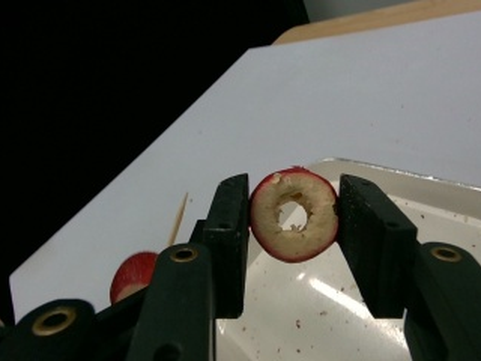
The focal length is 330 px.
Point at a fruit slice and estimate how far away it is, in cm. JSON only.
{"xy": [293, 184], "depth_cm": 8.3}
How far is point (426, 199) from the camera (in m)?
0.190
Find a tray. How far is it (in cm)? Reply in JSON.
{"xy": [307, 321], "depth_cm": 18.1}
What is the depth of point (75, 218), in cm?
47.0
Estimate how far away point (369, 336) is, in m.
0.159
